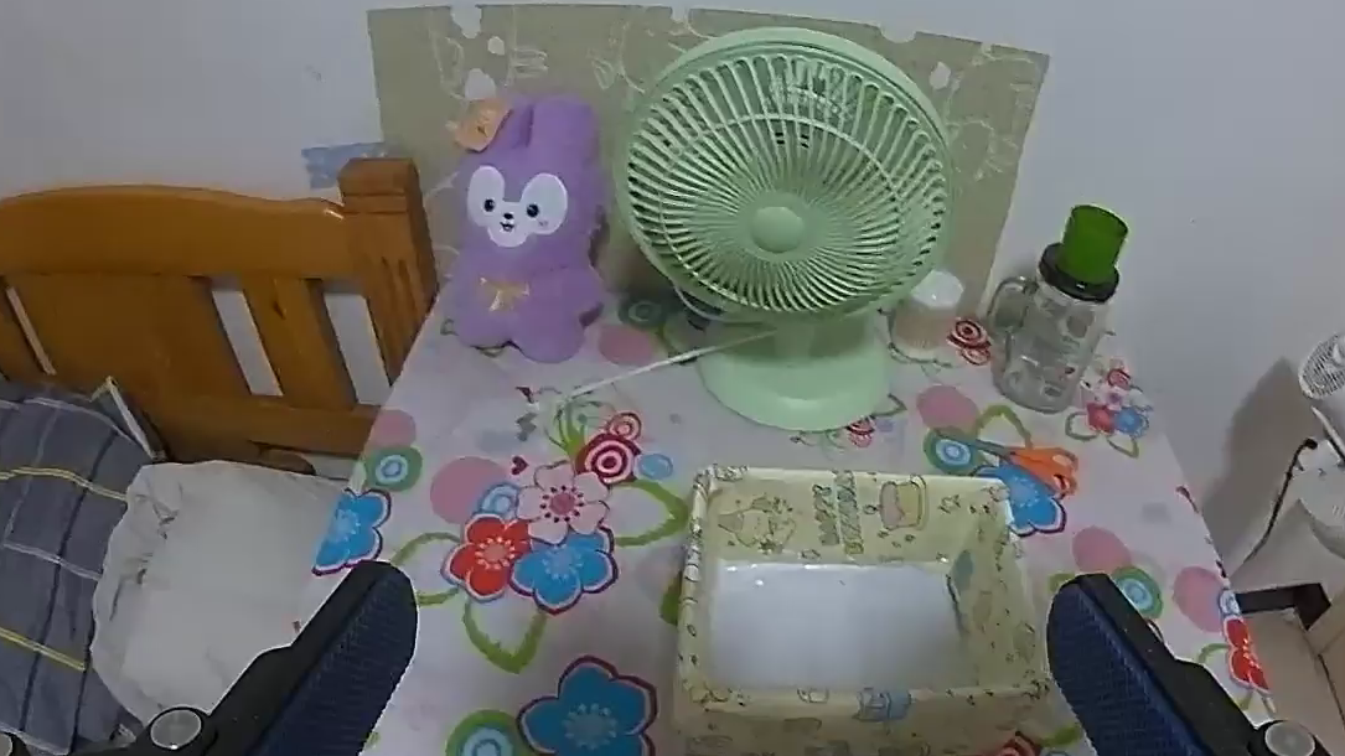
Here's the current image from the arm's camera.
If the purple plush and the green desk fan traded places, would the green desk fan then be on the left or right of the purple plush in the photo? -> left
Is the x-value of the purple plush larger than that of the green desk fan in the image? -> no
